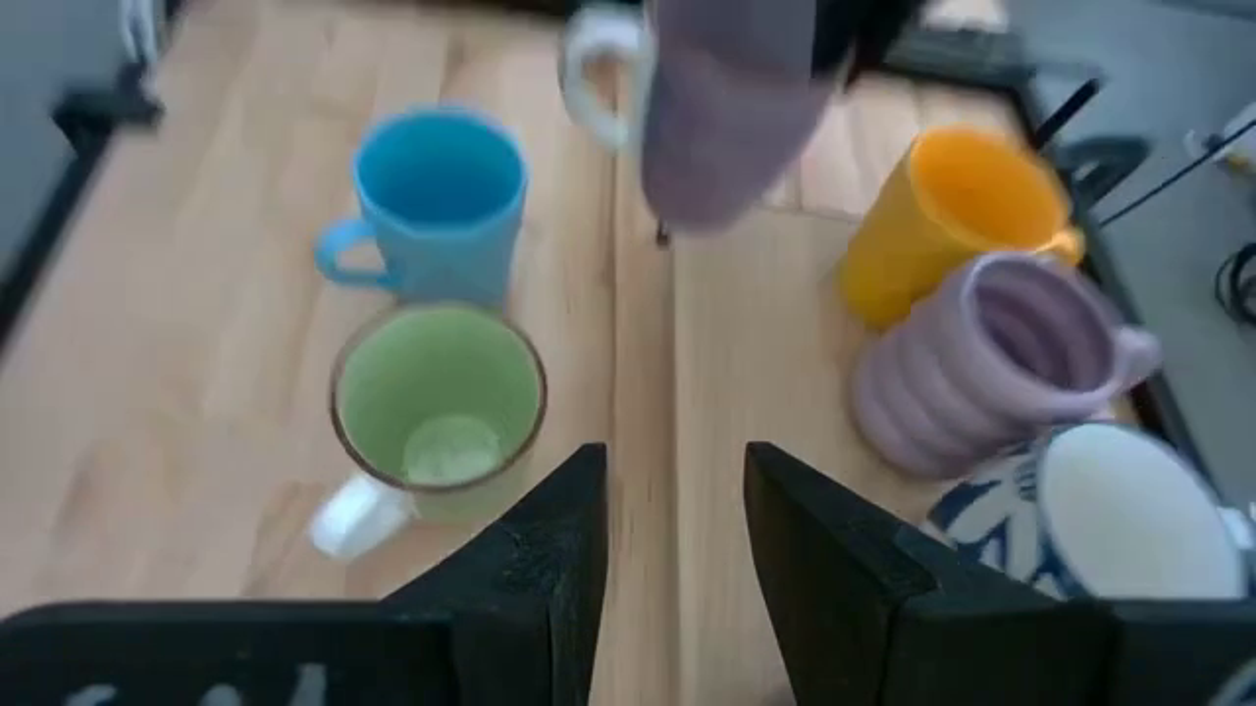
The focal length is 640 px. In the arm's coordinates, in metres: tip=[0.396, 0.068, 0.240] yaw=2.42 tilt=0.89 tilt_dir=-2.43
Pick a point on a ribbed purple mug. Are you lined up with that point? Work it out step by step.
Ribbed purple mug: at (1045, 324)
Where the gripper would land if lowered straight down: (561, 632)
Offset right in the image ≈ 0.224 m
Offset up in the image ≈ 0.132 m
Image right, in the arm's axes = (cos(yaw), sin(yaw)) = (cos(2.42), sin(2.42)) = (-0.751, 0.661)
Image up, in the arm's axes = (-sin(yaw), cos(yaw)) = (-0.661, -0.751)
Move = offset right · image right + offset up · image up = 0.224 · (-0.751, 0.661) + 0.132 · (-0.661, -0.751) = (-0.255, 0.049) m
Goal = tip + move = (0.396, 0.068) + (-0.255, 0.049) = (0.141, 0.117) m
Distance to move = √((-0.255)² + 0.049²) = 0.260 m
Lined up (within 0.02 m)? 0.260 ≥ 0.02, so no
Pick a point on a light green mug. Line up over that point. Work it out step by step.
Light green mug: at (438, 379)
Where the gripper would land if lowered straight down: (561, 632)
Offset right in the image ≈ -0.072 m
Offset up in the image ≈ 0.111 m
Image right, in the arm's axes = (cos(yaw), sin(yaw)) = (cos(2.42), sin(2.42)) = (-0.751, 0.661)
Image up, in the arm's axes = (-sin(yaw), cos(yaw)) = (-0.661, -0.751)
Move = offset right · image right + offset up · image up = -0.072 · (-0.751, 0.661) + 0.111 · (-0.661, -0.751) = (-0.019, -0.131) m
Goal = tip + move = (0.396, 0.068) + (-0.019, -0.131) = (0.377, -0.063) m
Distance to move = √((-0.019)² + (-0.131)²) = 0.132 m
Lined up before the move (within 0.02 m)? 0.132 ≥ 0.02, so no
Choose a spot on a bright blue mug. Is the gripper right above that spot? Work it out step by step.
Bright blue mug: at (438, 165)
Where the gripper would land if lowered straight down: (561, 632)
Offset right in the image ≈ -0.090 m
Offset up in the image ≈ 0.240 m
Image right, in the arm's axes = (cos(yaw), sin(yaw)) = (cos(2.42), sin(2.42)) = (-0.751, 0.661)
Image up, in the arm's axes = (-sin(yaw), cos(yaw)) = (-0.661, -0.751)
Move = offset right · image right + offset up · image up = -0.090 · (-0.751, 0.661) + 0.240 · (-0.661, -0.751) = (-0.091, -0.240) m
Goal = tip + move = (0.396, 0.068) + (-0.091, -0.240) = (0.305, -0.172) m
Distance to move = √((-0.091)² + (-0.240)²) = 0.257 m
Lined up (within 0.02 m)? 0.257 ≥ 0.02, so no
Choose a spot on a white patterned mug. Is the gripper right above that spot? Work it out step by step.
White patterned mug: at (1088, 512)
Where the gripper would land if lowered straight down: (561, 632)
Offset right in the image ≈ 0.190 m
Offset up in the image ≈ 0.030 m
Image right, in the arm's axes = (cos(yaw), sin(yaw)) = (cos(2.42), sin(2.42)) = (-0.751, 0.661)
Image up, in the arm's axes = (-sin(yaw), cos(yaw)) = (-0.661, -0.751)
Move = offset right · image right + offset up · image up = 0.190 · (-0.751, 0.661) + 0.030 · (-0.661, -0.751) = (-0.163, 0.103) m
Goal = tip + move = (0.396, 0.068) + (-0.163, 0.103) = (0.233, 0.171) m
Distance to move = √((-0.163)² + 0.103²) = 0.193 m
Lined up (within 0.02 m)? 0.193 ≥ 0.02, so no
